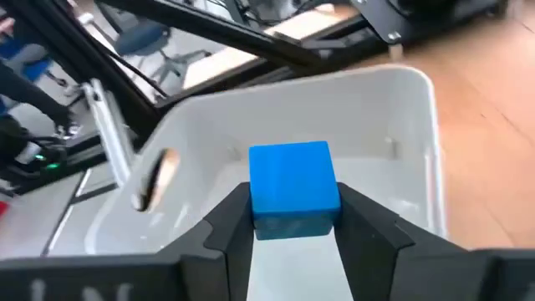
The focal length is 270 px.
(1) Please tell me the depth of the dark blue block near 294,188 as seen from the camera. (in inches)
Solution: About 3.6 inches.
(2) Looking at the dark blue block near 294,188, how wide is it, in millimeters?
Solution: Maybe 29 millimeters.
